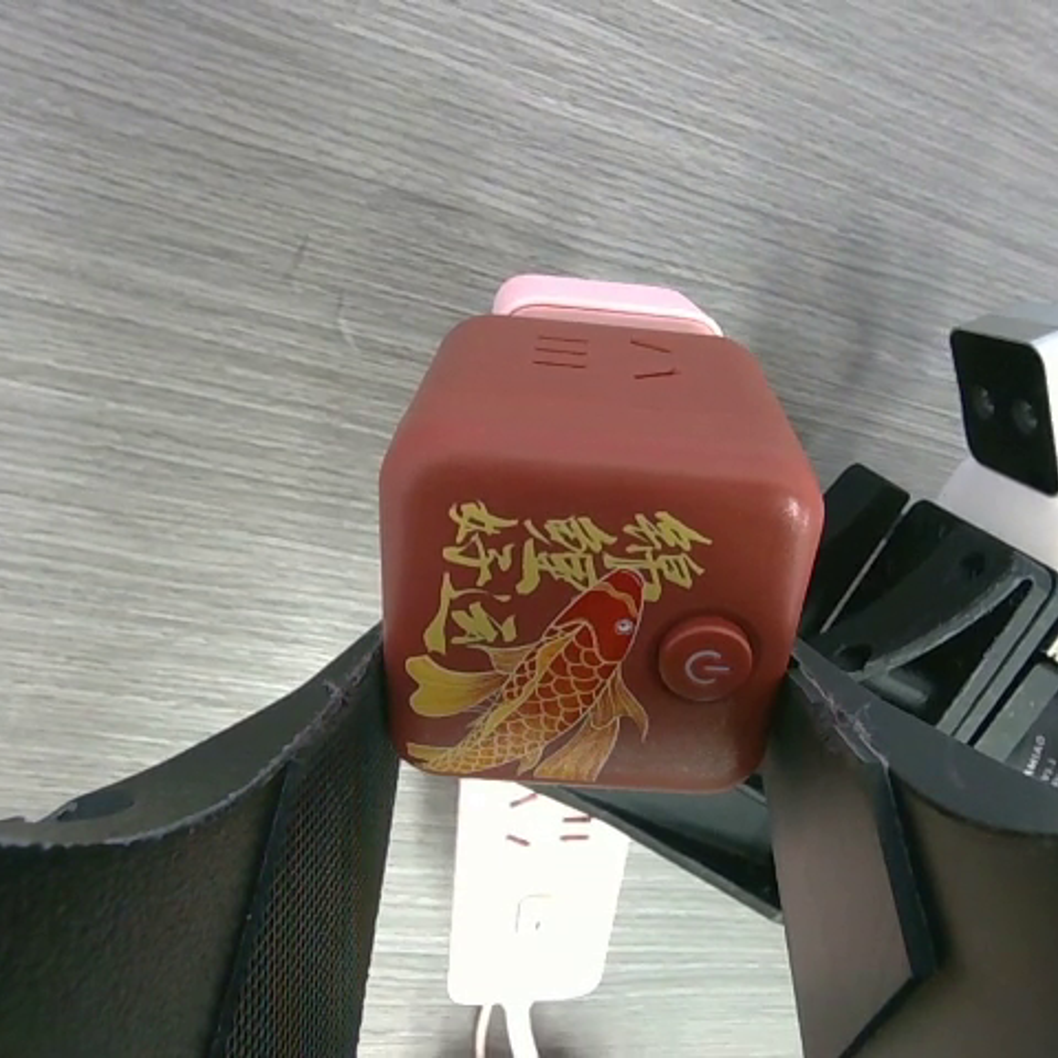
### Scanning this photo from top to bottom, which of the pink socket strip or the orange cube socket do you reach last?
The orange cube socket

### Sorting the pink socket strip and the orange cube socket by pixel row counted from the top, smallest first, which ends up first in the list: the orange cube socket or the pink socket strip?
The pink socket strip

